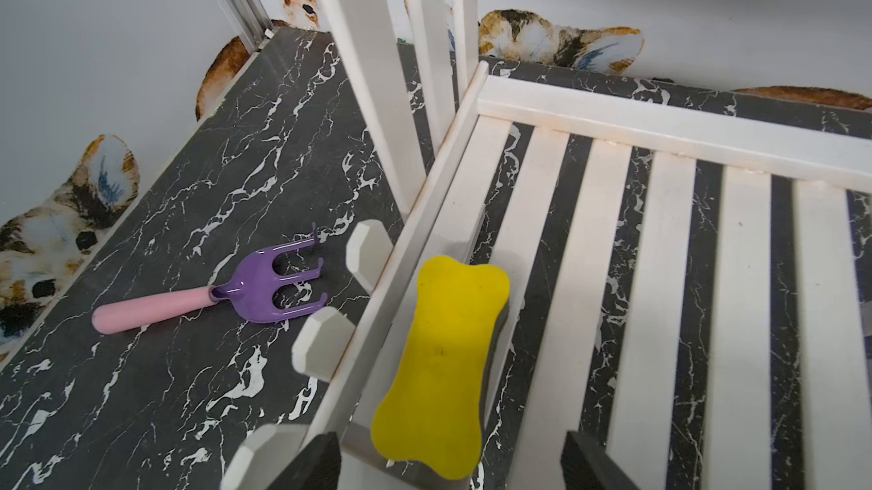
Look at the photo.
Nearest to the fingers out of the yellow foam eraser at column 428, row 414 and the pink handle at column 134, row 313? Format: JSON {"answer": "yellow foam eraser"}
